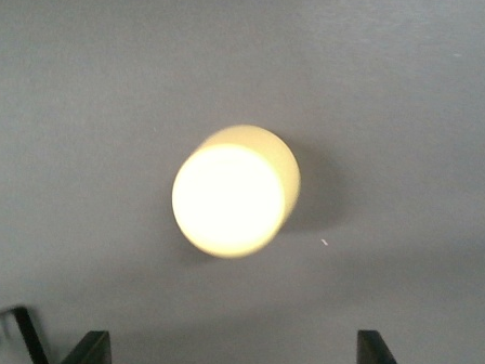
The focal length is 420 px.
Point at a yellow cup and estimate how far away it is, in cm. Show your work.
Location: (236, 185)
Endpoints: (195, 150), (276, 232)
Size in the image = sqrt((276 - 195)^2 + (232 - 150)^2) = 115 px
Actual size ≈ 5.8 cm
Distance from the camera = focal length * actual size / size in the image = 420 * 5.8 / 115 = 21.2 cm
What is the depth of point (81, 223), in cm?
30.1
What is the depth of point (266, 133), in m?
0.275
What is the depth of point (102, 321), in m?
0.312
